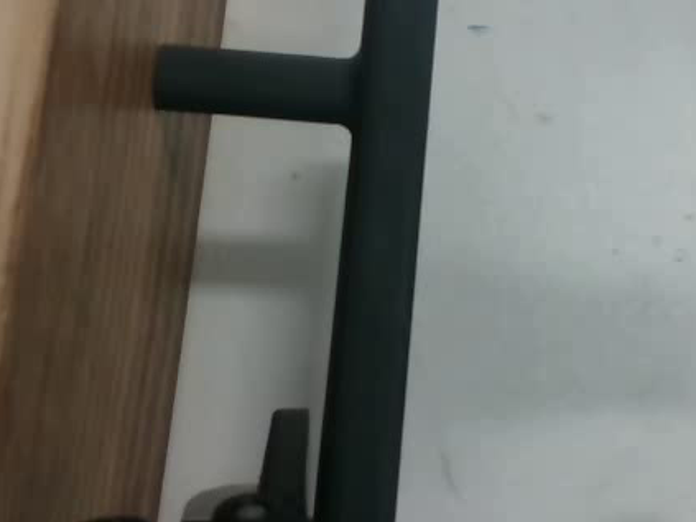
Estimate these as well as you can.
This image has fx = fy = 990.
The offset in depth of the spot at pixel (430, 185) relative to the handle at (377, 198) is 10 cm.
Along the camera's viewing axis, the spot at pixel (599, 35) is 28 cm out.
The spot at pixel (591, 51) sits 28 cm from the camera.
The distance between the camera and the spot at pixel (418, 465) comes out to 25 cm.
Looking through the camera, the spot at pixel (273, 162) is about 28 cm away.
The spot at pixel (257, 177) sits 28 cm from the camera.
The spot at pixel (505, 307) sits 26 cm from the camera.
